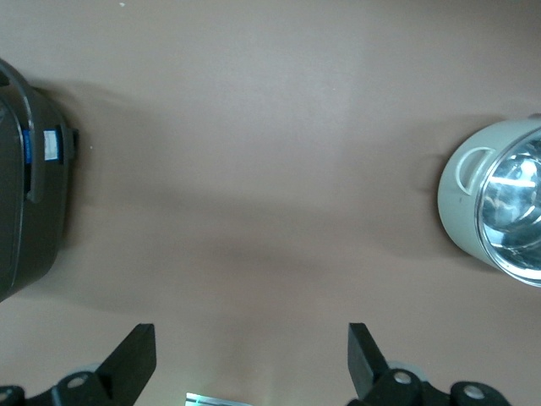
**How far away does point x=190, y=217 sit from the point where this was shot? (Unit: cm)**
I'd estimate 60.9 centimetres.

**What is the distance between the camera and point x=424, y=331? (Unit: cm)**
Roughly 64.8 centimetres from the viewpoint.

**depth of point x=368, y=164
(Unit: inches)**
About 23.1 inches.

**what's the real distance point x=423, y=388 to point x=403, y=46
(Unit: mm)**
Roughly 579 millimetres in a straight line.

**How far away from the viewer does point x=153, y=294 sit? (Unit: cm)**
63.9 centimetres or so.

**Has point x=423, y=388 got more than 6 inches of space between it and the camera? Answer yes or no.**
No.

